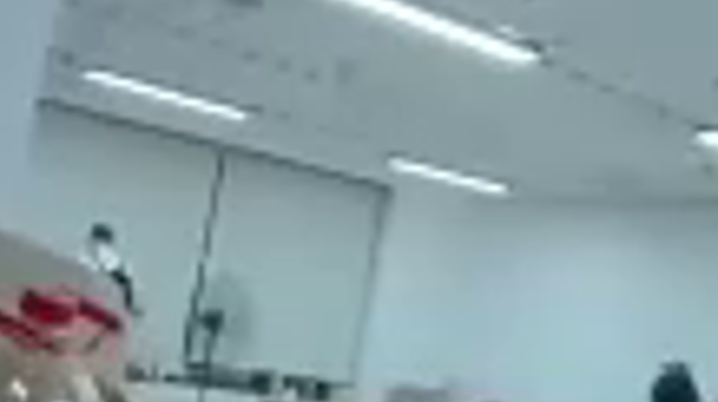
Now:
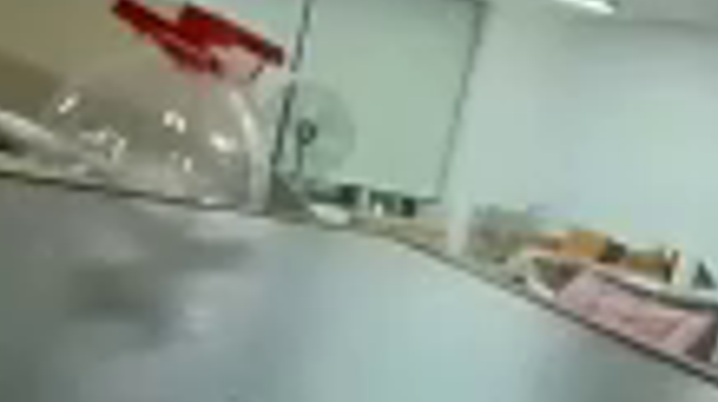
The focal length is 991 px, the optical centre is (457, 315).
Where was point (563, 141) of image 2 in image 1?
[468, 316]
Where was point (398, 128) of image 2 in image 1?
[309, 313]
